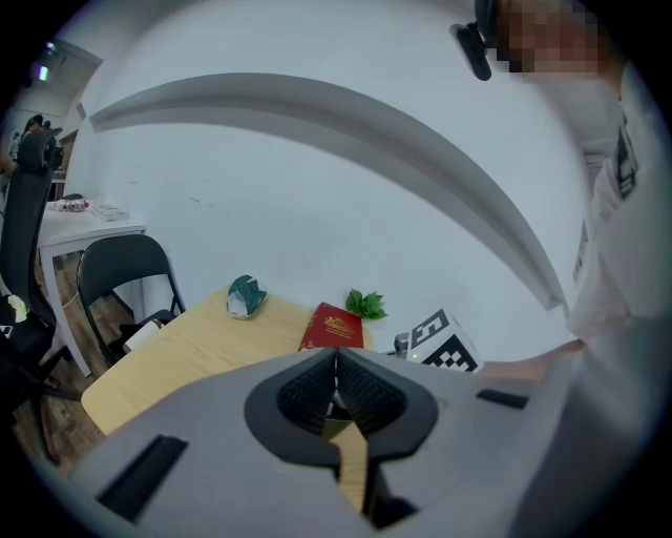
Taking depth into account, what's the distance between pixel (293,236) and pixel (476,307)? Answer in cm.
98.2 cm
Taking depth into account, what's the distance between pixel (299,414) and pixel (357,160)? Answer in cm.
66.4 cm
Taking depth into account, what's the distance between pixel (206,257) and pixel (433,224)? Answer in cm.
98.7 cm
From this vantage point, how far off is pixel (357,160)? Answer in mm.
516 mm
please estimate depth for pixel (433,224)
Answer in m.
0.578 m
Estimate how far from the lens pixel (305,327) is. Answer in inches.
20.8 in
